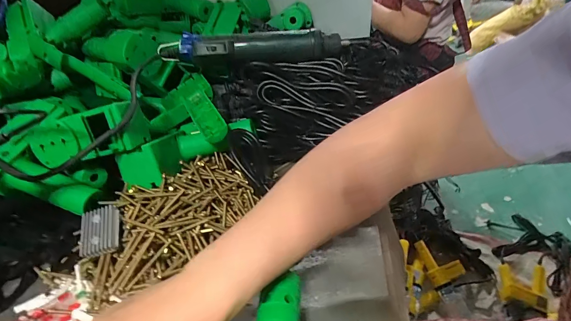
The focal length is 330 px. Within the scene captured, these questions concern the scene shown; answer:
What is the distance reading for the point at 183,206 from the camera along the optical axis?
36.0cm

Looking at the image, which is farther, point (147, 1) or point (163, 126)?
point (147, 1)

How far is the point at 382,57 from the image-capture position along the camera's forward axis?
0.532m

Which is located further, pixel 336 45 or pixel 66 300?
pixel 336 45

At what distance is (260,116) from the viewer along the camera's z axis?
447mm

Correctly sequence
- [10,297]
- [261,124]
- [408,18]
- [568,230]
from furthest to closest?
[568,230]
[408,18]
[261,124]
[10,297]

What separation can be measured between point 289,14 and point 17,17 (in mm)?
420

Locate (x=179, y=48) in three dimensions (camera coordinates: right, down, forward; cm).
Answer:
(-14.5, -15.2, 45.4)

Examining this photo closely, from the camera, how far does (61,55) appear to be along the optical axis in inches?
17.48

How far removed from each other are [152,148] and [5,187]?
166mm

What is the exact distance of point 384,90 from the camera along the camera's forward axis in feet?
1.589

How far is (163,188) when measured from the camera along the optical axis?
1.236 feet

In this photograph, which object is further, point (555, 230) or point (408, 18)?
point (555, 230)

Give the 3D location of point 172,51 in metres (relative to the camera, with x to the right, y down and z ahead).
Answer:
(-0.155, -0.150, 0.457)

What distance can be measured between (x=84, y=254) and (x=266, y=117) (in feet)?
0.849

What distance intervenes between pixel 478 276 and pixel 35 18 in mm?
1385

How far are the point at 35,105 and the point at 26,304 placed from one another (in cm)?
23.9

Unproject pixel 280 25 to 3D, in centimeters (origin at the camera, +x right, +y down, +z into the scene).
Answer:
(-0.9, -24.0, 59.2)

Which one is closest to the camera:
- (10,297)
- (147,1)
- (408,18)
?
(10,297)

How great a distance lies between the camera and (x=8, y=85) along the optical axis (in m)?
0.415

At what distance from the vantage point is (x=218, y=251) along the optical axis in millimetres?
232

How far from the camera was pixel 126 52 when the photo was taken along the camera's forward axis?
1.437 ft

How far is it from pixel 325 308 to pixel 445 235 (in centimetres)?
117.8
